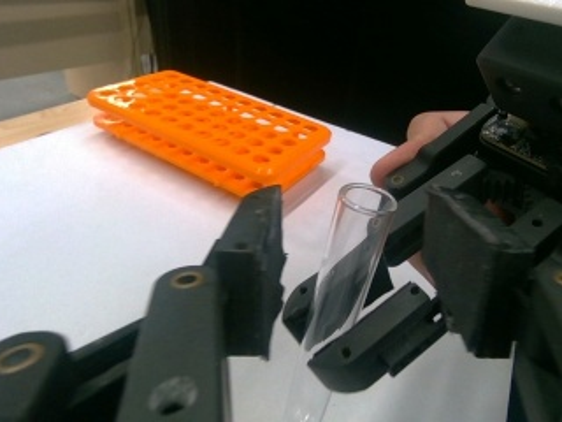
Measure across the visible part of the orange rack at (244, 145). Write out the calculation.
Real size ≈ 24.7 cm
Edge pixels: (96, 89), (308, 170)
Size in pixels = √((308 - 96)² + (170 - 89)²) = 227 px
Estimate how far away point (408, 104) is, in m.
1.00
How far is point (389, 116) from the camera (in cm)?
105.4
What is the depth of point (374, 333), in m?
0.11
